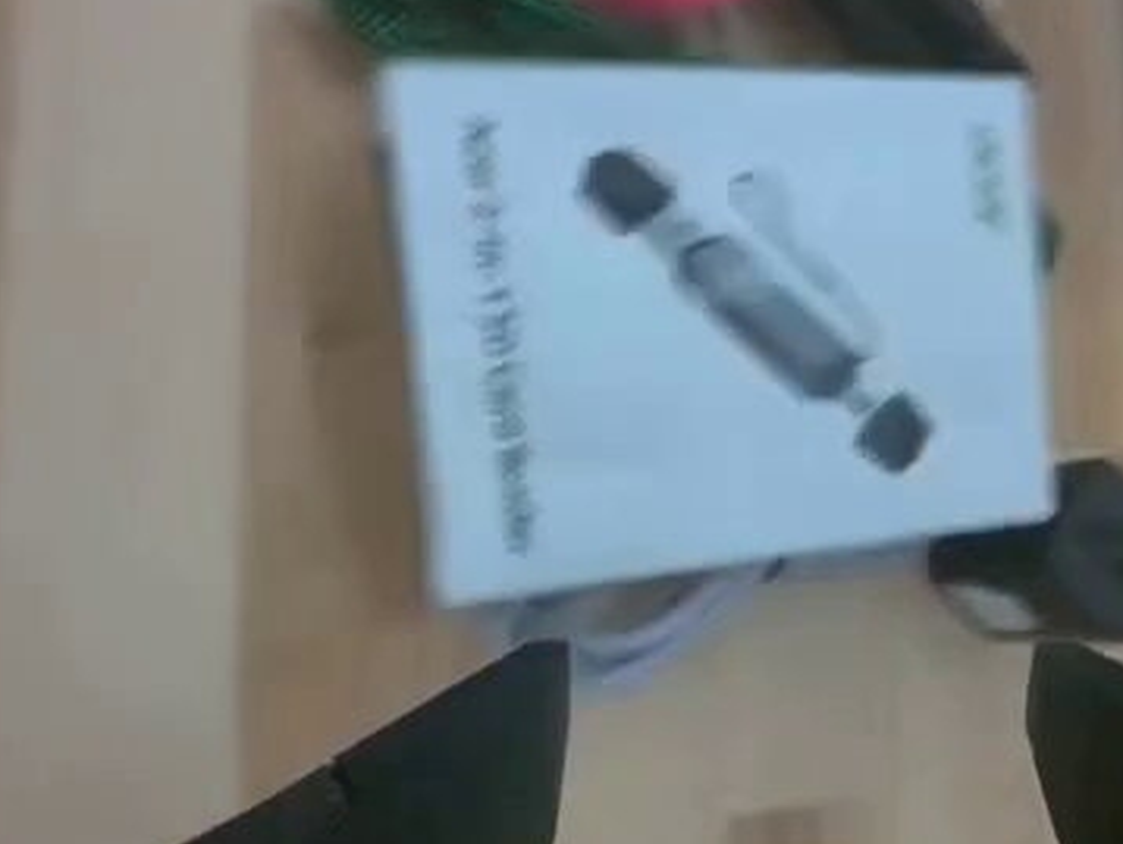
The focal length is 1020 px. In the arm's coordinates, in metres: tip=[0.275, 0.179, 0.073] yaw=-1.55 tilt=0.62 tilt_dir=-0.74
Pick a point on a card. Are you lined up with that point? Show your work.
Card: pixel (719, 324)
Spot straight below the gripper: (539, 633)
Gap right in the picture ~ 0.018 m
Gap up in the picture ~ 0.054 m
Picture right, in the arm's axes = (cos(yaw), sin(yaw)) = (cos(-1.55), sin(-1.55)) = (0.021, -1.000)
Picture up, in the arm's axes = (-sin(yaw), cos(yaw)) = (1.000, 0.021)
Move = gap right * picture right + gap up * picture up = 0.018 * (0.021, -1.000) + 0.054 * (1.000, 0.021) = (0.054, -0.017) m
Goal = tip + move = (0.275, 0.179) + (0.054, -0.017) = (0.329, 0.162) m
Length of the move = sqrt(0.054**2 + (-0.017)**2) = 0.057 m
Lined up (within 0.02 m)? 0.057 >= 0.02, so no
